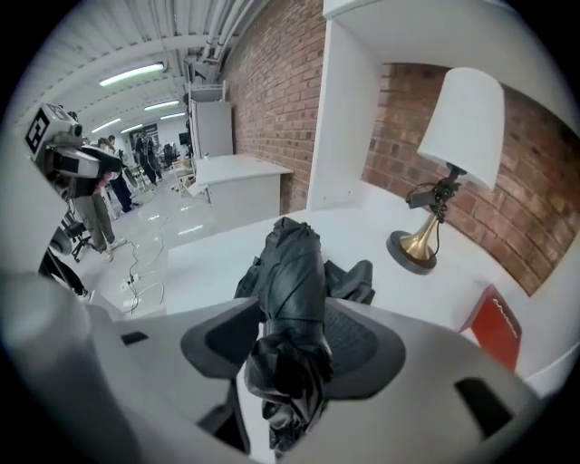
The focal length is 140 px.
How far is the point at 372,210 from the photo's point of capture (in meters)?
0.429

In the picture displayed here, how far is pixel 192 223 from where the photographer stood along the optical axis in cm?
158.7

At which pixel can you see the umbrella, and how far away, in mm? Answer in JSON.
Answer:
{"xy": [294, 264], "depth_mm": 129}

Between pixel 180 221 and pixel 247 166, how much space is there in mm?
1414

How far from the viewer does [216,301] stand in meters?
0.169

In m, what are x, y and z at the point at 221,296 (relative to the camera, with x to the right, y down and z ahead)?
(-0.103, 0.095, 0.176)

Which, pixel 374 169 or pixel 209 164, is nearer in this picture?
pixel 374 169

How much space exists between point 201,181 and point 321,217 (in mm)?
679

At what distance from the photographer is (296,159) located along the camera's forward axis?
0.829m

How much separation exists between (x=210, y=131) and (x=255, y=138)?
940mm

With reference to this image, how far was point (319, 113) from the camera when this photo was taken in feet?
0.817

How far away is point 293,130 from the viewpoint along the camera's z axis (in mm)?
763

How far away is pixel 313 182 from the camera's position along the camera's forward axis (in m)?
0.349

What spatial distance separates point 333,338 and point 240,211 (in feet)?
2.923

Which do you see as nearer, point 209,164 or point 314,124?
point 314,124

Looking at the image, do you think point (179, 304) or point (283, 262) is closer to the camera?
point (283, 262)

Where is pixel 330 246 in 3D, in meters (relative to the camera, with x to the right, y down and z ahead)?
(0.079, 0.032, 0.281)

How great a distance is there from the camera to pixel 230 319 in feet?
0.202
